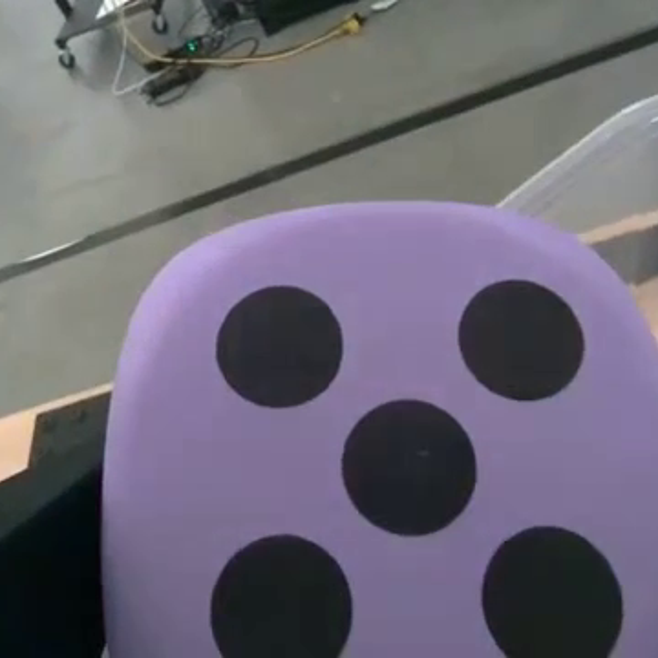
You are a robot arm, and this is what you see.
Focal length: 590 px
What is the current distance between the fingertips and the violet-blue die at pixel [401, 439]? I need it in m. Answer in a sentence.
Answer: The separation between the fingertips and the violet-blue die at pixel [401, 439] measures 0.036 m.
